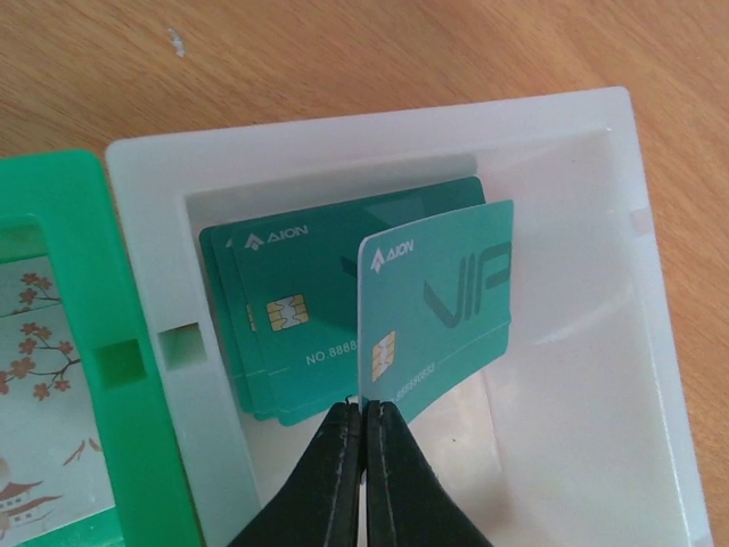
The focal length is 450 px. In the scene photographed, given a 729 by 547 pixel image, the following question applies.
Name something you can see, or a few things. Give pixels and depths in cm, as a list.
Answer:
- teal credit card (437, 303): 12.5 cm
- white box (376, 125): 8.8 cm

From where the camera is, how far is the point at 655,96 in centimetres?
22.8

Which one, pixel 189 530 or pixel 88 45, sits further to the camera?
pixel 88 45

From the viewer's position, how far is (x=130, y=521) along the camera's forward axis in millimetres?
71

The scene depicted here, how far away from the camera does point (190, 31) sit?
0.490 ft

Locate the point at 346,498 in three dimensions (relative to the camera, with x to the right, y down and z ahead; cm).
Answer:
(-0.2, 3.3, 6.5)

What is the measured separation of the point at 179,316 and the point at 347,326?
67 millimetres

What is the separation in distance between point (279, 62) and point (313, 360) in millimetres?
107

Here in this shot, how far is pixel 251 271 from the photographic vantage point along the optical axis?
0.411ft

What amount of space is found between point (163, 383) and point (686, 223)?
0.264m

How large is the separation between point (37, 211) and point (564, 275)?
12.9 centimetres

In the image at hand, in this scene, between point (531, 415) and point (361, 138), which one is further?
point (531, 415)

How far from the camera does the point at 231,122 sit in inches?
6.06

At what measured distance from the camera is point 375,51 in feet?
0.567

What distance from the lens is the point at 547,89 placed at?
0.203 m

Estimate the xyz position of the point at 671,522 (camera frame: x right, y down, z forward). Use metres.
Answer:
(0.084, 0.068, 0.119)

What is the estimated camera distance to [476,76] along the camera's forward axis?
0.190 m

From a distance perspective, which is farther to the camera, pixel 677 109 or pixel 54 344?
pixel 677 109
